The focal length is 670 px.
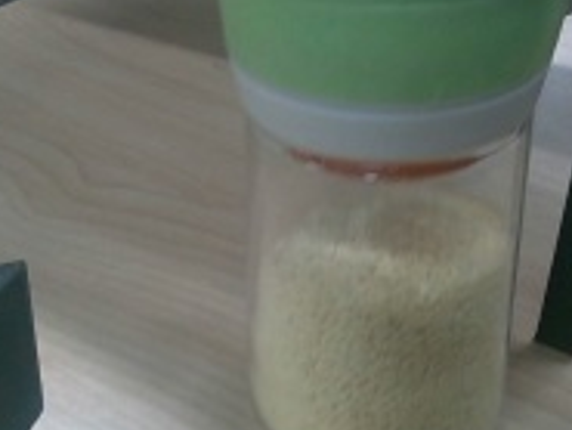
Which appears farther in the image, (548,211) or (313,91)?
(548,211)

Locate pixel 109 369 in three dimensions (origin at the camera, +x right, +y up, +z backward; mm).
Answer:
(-53, -47, -201)

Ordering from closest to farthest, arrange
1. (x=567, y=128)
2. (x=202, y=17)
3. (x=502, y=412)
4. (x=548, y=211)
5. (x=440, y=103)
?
(x=440, y=103)
(x=502, y=412)
(x=548, y=211)
(x=567, y=128)
(x=202, y=17)

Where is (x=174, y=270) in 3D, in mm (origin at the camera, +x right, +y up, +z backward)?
(-39, -20, -233)

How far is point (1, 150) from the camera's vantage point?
0.980ft

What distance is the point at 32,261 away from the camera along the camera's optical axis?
24.1 centimetres

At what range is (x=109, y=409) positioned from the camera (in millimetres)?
190

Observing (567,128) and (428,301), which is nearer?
(428,301)

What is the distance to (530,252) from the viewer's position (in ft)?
0.758

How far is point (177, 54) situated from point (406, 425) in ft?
0.881

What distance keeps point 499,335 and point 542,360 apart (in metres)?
0.060

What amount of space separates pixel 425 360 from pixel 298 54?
0.069 metres

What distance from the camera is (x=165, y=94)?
1.084 feet

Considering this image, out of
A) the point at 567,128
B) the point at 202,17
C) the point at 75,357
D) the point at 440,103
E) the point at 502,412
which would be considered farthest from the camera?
the point at 202,17

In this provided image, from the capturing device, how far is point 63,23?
1.321 ft

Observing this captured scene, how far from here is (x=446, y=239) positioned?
0.398 ft

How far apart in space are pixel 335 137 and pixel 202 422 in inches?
4.37

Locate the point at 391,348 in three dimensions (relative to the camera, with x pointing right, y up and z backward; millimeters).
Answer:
(21, -27, -132)

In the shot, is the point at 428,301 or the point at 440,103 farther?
the point at 428,301

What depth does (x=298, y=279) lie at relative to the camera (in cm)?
13.2

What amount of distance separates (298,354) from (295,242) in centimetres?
2.8

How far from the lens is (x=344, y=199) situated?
0.384 ft

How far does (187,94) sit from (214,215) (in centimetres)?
9.7
